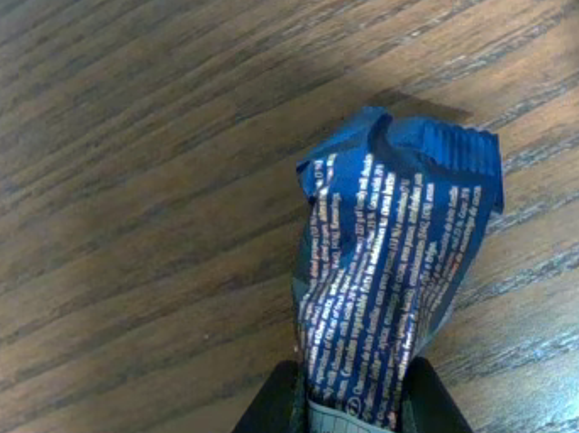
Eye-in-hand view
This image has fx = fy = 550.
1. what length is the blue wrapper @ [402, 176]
4.7 centimetres
